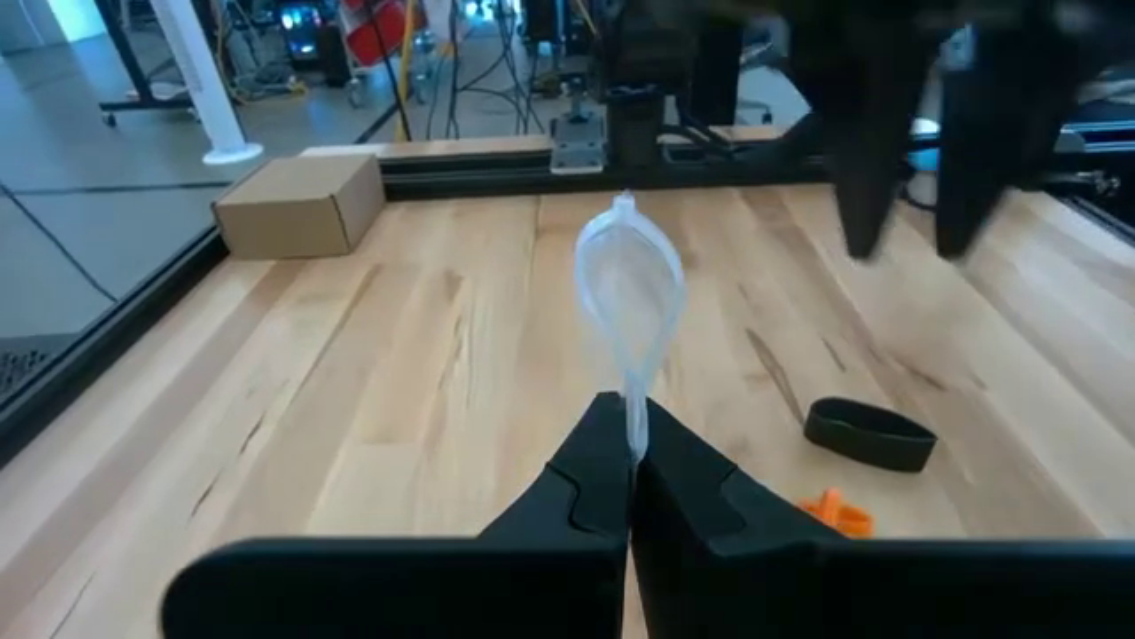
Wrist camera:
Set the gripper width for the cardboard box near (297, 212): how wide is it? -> 13.9 centimetres
